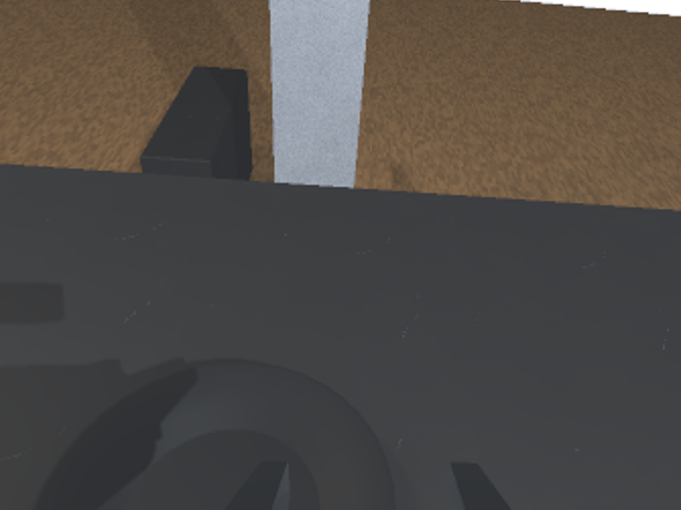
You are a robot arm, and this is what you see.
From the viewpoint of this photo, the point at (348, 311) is 43.5cm away.
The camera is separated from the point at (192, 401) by 34.9cm.
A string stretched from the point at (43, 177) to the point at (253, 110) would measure 191.5cm.
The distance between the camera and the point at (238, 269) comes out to 46.7cm.
